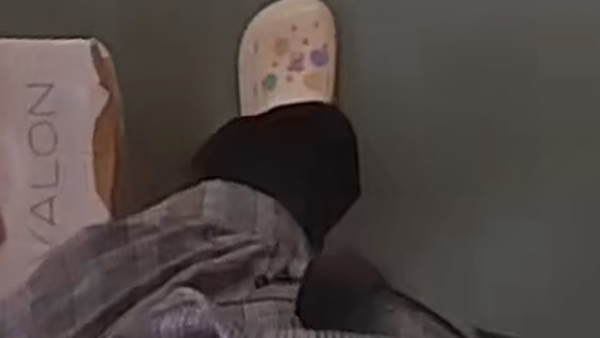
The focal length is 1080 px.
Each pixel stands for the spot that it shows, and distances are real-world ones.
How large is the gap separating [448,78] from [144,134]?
1.599 feet

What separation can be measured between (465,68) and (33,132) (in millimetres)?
789

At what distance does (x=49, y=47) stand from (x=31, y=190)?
14.6 centimetres

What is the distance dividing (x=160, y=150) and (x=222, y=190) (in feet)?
2.268

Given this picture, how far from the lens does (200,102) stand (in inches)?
58.96

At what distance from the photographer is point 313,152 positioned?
1.228m

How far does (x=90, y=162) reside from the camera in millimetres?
1086

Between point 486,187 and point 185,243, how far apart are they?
1074mm

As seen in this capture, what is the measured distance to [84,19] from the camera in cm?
142.8

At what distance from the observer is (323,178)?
1.222 m

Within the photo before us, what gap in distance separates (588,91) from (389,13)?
311 millimetres

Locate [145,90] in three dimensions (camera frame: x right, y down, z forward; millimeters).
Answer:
(-211, -108, 1472)

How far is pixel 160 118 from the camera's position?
4.876 ft

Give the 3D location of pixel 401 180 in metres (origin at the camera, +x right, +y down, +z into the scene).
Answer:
(0.157, 0.017, 1.727)

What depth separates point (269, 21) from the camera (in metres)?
1.305

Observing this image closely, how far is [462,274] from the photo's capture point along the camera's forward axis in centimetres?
171.9

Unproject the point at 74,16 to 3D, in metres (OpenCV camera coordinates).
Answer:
(-0.301, -0.203, 1.423)

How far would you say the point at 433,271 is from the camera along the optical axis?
1.730 metres
